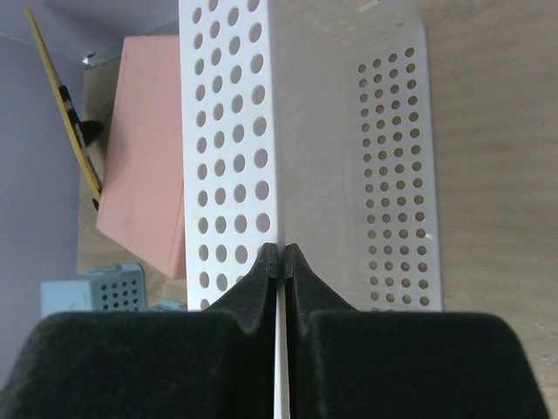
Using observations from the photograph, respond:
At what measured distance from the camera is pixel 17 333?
2.170ft

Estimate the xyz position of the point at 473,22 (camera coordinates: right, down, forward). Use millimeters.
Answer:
(157, -159, 280)

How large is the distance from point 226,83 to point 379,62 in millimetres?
179

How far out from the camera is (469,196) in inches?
11.12

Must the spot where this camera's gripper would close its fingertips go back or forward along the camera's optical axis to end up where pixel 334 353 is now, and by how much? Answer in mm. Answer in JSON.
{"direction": "back", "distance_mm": 118}

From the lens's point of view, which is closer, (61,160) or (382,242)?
(382,242)

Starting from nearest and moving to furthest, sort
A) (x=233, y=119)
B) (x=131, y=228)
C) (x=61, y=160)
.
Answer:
(x=233, y=119) → (x=131, y=228) → (x=61, y=160)

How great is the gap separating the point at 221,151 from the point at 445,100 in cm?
21.8

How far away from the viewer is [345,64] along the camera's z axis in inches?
11.44

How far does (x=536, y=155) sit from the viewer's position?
25.5 cm

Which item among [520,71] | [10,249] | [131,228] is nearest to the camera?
[520,71]

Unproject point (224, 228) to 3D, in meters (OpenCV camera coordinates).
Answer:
(-0.031, 0.007, 0.176)

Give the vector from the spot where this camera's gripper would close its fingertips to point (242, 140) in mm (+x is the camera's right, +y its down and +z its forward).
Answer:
(-19, -51, 16)

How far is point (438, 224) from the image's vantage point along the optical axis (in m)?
0.286

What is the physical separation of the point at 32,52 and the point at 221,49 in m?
0.704

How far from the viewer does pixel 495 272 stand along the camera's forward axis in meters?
0.271

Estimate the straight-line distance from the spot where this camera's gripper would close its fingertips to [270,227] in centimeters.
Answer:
1.2

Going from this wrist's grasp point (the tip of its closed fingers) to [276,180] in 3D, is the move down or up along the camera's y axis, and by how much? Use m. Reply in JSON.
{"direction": "up", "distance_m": 0.031}

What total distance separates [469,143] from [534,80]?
0.061 meters

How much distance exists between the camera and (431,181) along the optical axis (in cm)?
28.3

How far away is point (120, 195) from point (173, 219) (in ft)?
0.384

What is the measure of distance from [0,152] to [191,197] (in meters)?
0.654

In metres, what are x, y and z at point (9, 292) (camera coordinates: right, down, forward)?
(-0.527, 0.150, 0.646)

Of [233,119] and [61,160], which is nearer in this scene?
[233,119]

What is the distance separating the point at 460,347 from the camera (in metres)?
0.032

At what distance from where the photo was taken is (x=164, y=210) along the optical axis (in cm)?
39.1
